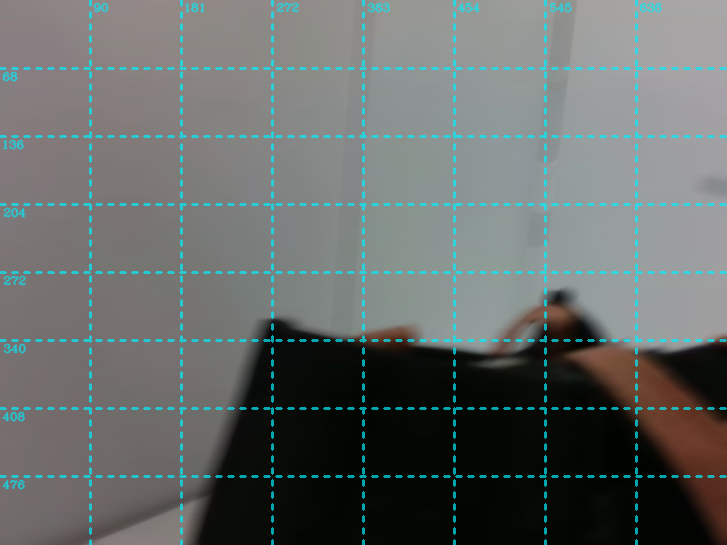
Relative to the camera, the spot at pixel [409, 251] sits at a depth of 28.3 in.
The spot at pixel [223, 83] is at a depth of 19.0 in.
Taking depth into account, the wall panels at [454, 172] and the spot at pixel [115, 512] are 19.1 in apart.
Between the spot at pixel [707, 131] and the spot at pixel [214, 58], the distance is 25.5 in.
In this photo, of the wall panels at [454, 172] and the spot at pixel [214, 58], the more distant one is the wall panels at [454, 172].
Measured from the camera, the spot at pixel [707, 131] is 33.6 in away.
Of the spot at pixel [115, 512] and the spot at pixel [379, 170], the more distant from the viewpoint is the spot at pixel [379, 170].
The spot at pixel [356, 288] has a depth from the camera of 25.8 in.
